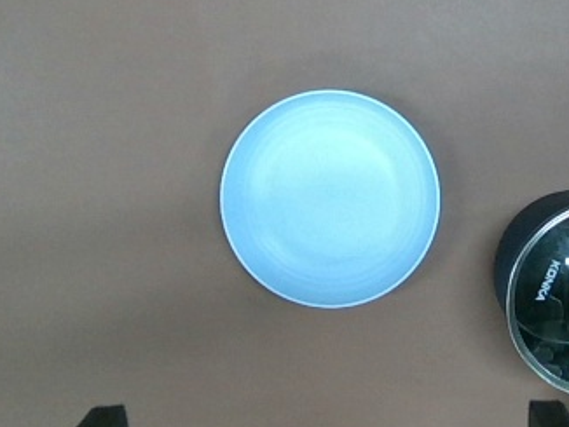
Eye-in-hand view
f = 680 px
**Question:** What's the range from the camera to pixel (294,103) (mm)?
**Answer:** 617 millimeters

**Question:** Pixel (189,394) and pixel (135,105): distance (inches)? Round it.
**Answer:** 11 inches

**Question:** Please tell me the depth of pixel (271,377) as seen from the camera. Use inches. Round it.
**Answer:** 27 inches

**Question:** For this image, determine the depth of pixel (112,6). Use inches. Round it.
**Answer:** 25 inches

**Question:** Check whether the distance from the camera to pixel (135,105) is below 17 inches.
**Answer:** No

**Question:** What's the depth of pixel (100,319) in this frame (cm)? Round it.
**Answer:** 69 centimeters

